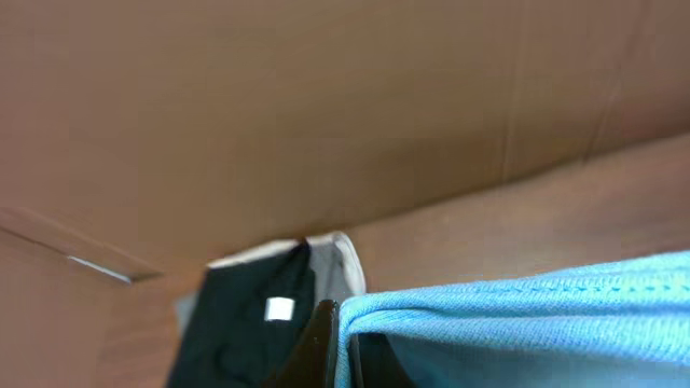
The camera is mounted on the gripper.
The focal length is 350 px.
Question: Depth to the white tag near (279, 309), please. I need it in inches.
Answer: 16.7 in

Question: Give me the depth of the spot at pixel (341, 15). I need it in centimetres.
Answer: 32.2 cm

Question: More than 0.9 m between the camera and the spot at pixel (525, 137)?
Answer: No

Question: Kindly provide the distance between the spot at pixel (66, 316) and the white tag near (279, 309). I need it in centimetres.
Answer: 45.5 cm

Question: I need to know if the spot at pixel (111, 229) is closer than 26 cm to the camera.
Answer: No

